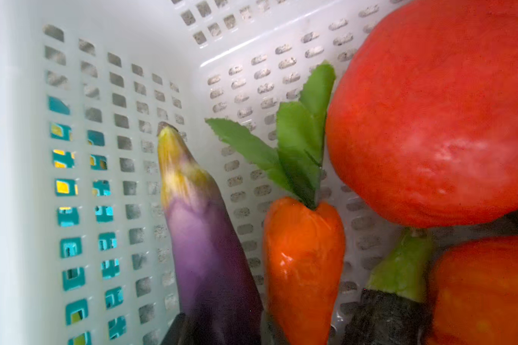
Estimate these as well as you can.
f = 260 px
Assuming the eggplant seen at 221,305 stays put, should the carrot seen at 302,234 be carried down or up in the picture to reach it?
down

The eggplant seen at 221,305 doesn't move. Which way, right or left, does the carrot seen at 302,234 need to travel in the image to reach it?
left

